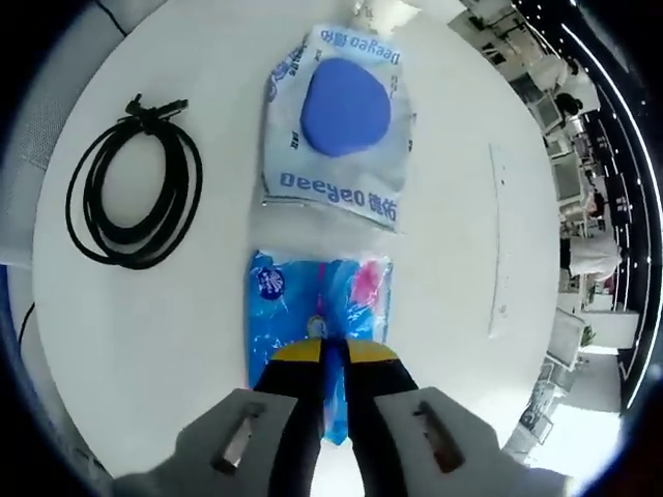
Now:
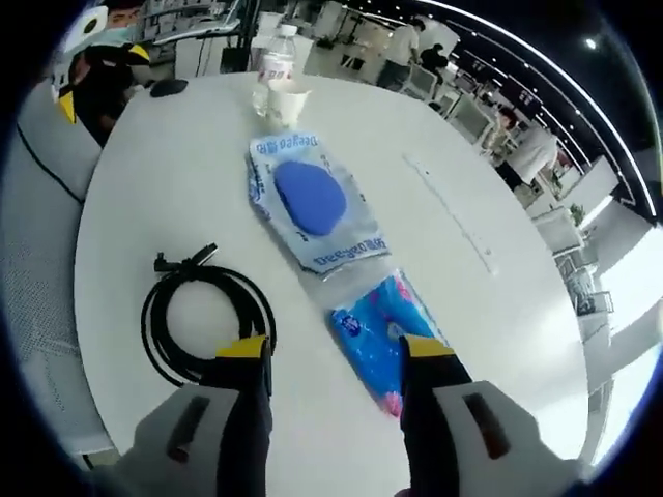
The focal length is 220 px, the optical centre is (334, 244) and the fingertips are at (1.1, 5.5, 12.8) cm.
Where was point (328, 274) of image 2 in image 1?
[281, 202]
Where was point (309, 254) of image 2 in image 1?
[282, 163]
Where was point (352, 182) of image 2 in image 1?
[410, 123]
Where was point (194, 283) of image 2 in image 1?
[149, 137]
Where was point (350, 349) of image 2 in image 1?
[251, 310]
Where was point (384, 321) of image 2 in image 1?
[313, 309]
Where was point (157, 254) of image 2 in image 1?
[137, 95]
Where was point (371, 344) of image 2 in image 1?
[277, 323]
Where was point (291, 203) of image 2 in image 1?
[312, 98]
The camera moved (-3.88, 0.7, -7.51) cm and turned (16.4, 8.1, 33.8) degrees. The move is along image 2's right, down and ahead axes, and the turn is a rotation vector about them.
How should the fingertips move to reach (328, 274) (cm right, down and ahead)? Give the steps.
Match in image 1: (281, 202)
Lens distortion: small
Corrected for the turn = (281, 202) rotated by (-16.4, -8.1, -33.8) degrees = (251, 310)
Shift in x = 251 − 328 = -77 px
Pixels from centre = 251 − 334 = -83 px
Depth = (focal length × move right − pixels from centre × move ahead) ÷ shift = (220 × (-3.88) − (-83) × (-7.51)) ÷ (-77) = (-853.6 − 623.33) ÷ (-77) = -1476.93 ÷ (-77) = 19.2 cm
Right of the camera = (x − centre x) × depth ÷ focal length = (328 − 334) × 19.2 ÷ 220 = -0.5 cm
Down from the camera = (y − centre y) × depth ÷ focal length = (274 − 244) × 19.2 ÷ 220 = 2.6 cm
Offset = (right, down, depth) − fingertips = (-0.5, 2.6, 19.2) − (1.1, 5.5, 12.8) = (-1.6, -2.9, 6.4) cm
Would closing now pinch that exact spot? no
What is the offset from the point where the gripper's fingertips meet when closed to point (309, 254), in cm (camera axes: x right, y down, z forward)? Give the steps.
Match in image 1: (282, 163)
Lens distortion: small
Corrected for the turn = (282, 163) rotated by (-16.4, -8.1, -33.8) degrees = (233, 275)
Shift in x = 233 − 309 = -76 px
Pixels from centre = 233 − 334 = -101 px
Depth = (focal length × move right − pixels from centre × move ahead) ÷ shift = (220 × (-3.88) − (-101) × (-7.51)) ÷ (-76) = (-853.6 − 758.51) ÷ (-76) = -1612.11 ÷ (-76) = 21.2 cm
Right of the camera = (x − centre x) × depth ÷ focal length = (309 − 334) × 21.2 ÷ 220 = -2.4 cm
Down from the camera = (y − centre y) × depth ÷ focal length = (254 − 244) × 21.2 ÷ 220 = 1.0 cm
Offset = (right, down, depth) − fingertips = (-2.4, 1.0, 21.2) − (1.1, 5.5, 12.8) = (-3.5, -4.5, 8.4) cm
Would closing now pinch that exact spot? no
